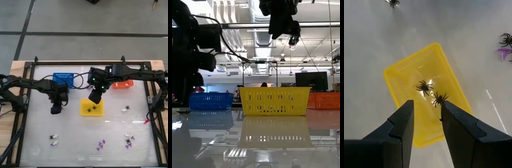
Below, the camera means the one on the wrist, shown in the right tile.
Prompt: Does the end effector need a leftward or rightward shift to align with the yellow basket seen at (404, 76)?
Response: left

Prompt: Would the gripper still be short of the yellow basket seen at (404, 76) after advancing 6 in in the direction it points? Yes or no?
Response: Yes.

